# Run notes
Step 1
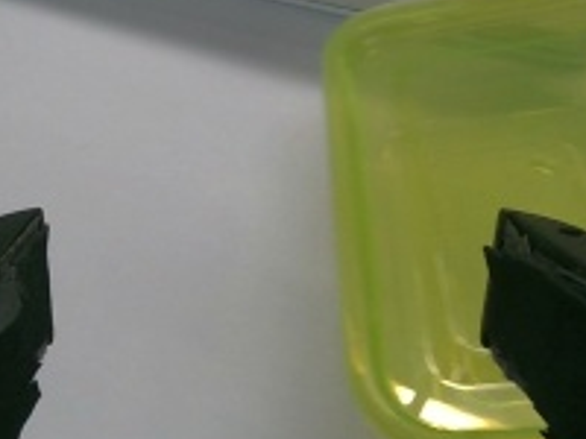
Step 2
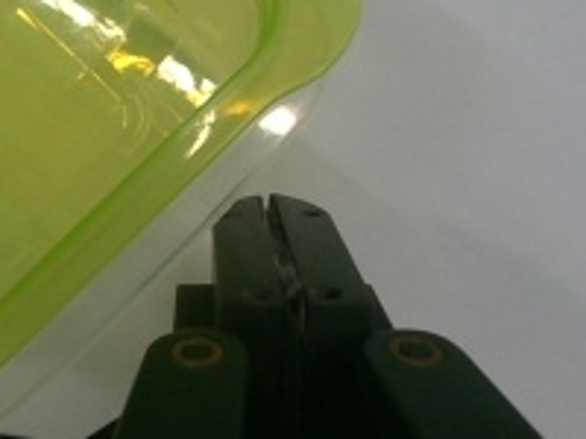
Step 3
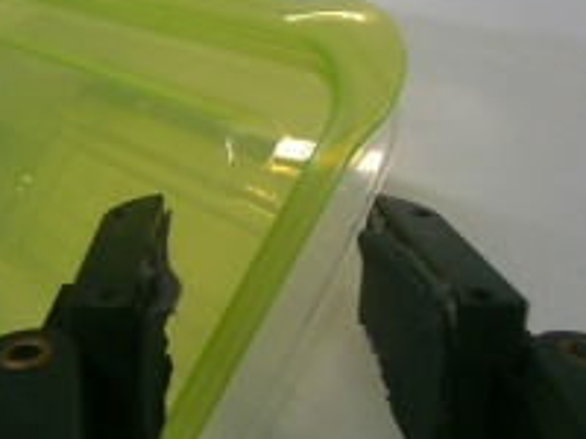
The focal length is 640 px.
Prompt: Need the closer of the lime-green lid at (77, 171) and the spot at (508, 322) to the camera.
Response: the spot at (508, 322)

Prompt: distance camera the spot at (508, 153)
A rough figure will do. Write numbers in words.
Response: fifteen centimetres

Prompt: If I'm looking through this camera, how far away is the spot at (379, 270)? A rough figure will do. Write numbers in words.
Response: ten centimetres

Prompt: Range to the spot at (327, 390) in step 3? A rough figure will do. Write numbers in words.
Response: fifteen centimetres

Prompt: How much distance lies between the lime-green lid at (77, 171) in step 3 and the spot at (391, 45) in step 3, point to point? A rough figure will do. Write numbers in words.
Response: ten centimetres

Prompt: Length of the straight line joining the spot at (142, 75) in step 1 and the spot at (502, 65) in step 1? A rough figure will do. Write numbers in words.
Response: sixteen centimetres

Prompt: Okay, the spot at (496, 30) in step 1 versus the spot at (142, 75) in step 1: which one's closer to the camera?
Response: the spot at (496, 30) in step 1

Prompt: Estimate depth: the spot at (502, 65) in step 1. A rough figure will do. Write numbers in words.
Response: twenty-six centimetres

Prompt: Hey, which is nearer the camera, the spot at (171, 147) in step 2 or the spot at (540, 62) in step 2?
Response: the spot at (171, 147) in step 2

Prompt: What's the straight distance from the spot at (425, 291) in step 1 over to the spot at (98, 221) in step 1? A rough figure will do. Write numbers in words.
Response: thirteen centimetres

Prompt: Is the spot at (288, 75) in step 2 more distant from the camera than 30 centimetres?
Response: no

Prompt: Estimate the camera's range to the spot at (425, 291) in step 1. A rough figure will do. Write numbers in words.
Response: twenty-two centimetres

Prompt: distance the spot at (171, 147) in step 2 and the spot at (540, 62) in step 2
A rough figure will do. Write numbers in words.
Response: nine centimetres

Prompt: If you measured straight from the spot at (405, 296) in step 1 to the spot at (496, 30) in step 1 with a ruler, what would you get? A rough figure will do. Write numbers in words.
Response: eleven centimetres

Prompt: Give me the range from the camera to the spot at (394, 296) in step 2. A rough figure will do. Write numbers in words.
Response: fourteen centimetres

